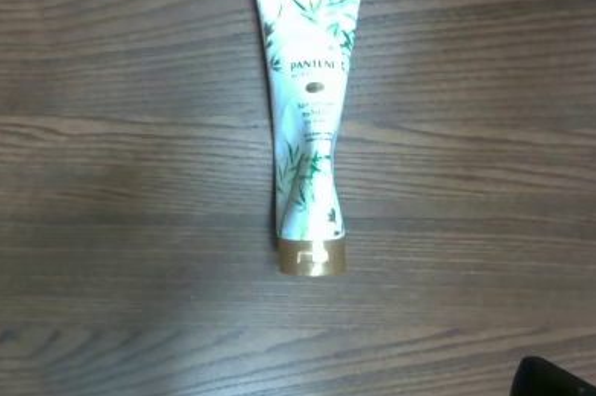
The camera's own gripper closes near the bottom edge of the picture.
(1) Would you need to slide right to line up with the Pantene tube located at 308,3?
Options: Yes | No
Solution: Yes
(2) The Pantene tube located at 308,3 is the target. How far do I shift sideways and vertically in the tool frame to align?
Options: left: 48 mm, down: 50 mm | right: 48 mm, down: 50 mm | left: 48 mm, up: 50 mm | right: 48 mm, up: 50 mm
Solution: right: 48 mm, up: 50 mm
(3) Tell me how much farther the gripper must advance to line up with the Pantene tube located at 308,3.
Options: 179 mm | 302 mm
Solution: 302 mm
